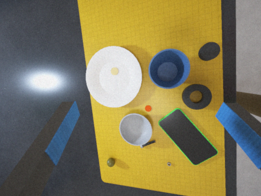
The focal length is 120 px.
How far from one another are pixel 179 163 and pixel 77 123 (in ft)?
1.18

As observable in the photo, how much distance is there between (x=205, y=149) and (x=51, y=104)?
538 millimetres

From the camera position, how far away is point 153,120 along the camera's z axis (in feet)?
1.19

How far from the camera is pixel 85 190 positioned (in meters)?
0.48

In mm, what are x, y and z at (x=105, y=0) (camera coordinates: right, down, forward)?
(-74, -288, 351)

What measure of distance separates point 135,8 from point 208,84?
11.18 inches

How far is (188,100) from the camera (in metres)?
0.32

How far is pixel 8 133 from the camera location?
555 mm

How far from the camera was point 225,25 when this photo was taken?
29.2 cm

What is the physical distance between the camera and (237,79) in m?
0.81

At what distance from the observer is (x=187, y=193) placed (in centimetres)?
36.8

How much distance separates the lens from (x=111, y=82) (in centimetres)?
37.7

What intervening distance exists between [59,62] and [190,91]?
0.44 meters

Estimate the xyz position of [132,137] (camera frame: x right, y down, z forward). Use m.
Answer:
(0.006, 0.122, 0.375)

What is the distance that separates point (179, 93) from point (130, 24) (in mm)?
238

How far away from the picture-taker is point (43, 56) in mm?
440

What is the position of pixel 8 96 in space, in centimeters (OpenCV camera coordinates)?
(-55.1, -0.5, 52.1)
